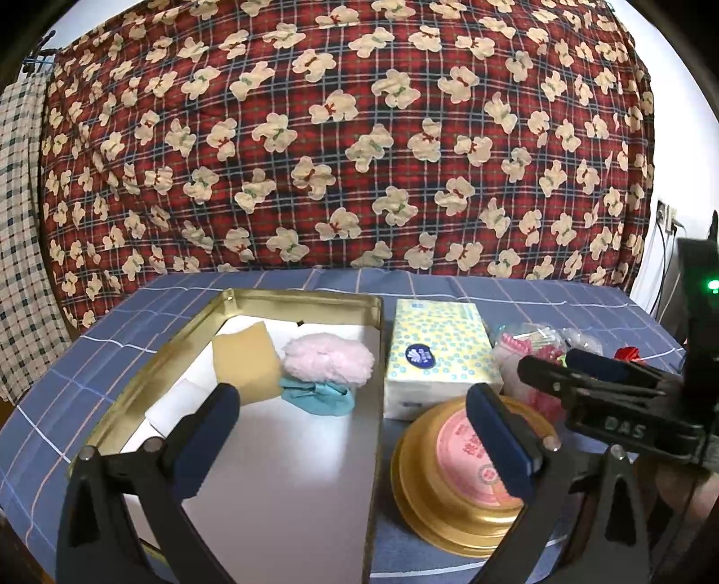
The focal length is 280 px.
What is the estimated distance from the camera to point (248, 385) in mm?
203

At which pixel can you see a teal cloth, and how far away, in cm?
(317,400), 20.3 cm

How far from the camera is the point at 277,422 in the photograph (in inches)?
7.93

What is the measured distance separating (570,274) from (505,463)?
649 millimetres

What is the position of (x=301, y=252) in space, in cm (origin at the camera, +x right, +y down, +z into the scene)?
(-9.1, -10.0, 48.9)

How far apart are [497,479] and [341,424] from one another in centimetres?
12.5

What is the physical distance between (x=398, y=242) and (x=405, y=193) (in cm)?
9.1

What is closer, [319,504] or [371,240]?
[319,504]

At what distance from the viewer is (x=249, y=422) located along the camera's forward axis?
19.9 centimetres

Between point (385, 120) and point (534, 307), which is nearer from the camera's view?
point (385, 120)

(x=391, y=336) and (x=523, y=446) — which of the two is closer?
(x=523, y=446)

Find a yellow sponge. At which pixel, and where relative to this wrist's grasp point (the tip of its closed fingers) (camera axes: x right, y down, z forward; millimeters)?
(245,360), offset (-87, 9, 81)

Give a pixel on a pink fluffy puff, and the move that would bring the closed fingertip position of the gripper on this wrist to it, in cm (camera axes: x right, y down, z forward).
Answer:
(330, 360), offset (-1.4, 0.2, 5.9)

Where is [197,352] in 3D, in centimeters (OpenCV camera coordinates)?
(-16.8, 4.9, 26.2)

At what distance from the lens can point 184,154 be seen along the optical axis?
37.4 centimetres

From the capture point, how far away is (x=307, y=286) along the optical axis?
1.460 feet

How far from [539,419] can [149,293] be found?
0.60 meters

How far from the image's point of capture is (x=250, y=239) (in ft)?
1.55

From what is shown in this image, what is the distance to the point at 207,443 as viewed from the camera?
0.08m

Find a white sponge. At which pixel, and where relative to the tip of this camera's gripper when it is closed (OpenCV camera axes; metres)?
(166, 402), offset (-0.145, 0.041, 0.041)

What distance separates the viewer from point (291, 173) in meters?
0.41

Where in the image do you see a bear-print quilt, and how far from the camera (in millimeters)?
(360, 135), 373 millimeters

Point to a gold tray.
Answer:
(380, 360)
